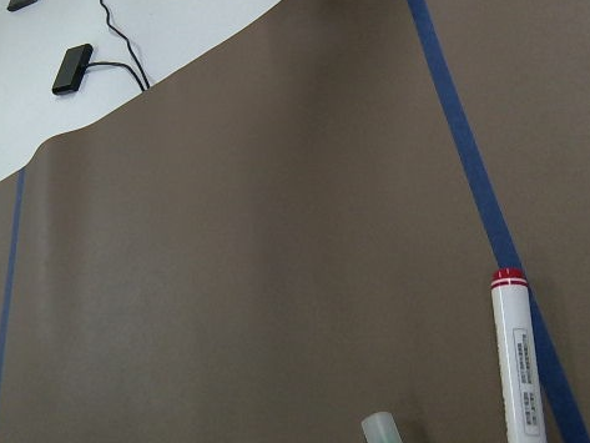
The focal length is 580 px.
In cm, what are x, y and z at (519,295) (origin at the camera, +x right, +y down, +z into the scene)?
(10.1, 3.3, 26.3)

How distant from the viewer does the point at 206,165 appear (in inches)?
16.64

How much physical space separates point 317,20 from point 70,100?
46.8 cm

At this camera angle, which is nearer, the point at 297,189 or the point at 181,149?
the point at 297,189

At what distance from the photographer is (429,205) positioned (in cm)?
31.6

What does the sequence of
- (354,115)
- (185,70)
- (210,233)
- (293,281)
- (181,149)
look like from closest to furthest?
(293,281), (354,115), (210,233), (181,149), (185,70)

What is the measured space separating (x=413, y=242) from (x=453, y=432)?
98 millimetres

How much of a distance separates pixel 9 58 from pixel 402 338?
87.4 centimetres

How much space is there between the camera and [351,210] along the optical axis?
0.34 meters

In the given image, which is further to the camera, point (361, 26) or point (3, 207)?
point (3, 207)

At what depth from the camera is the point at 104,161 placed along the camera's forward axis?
19.36 inches

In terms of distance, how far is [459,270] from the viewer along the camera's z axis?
29.3cm

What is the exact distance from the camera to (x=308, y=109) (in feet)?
1.28

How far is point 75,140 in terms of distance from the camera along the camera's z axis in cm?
53.0

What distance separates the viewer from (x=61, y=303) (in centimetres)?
44.7

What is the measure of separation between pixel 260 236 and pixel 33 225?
10.20 inches

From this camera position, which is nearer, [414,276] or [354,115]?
[414,276]

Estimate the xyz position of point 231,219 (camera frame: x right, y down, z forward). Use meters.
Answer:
(-0.043, -0.002, 0.388)

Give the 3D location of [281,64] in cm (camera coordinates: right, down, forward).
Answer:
(-1.0, -11.4, 42.3)

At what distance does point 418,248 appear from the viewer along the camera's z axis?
0.31 metres

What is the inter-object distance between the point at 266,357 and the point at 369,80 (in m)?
0.19

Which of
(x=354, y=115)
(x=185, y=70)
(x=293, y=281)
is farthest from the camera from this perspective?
(x=185, y=70)
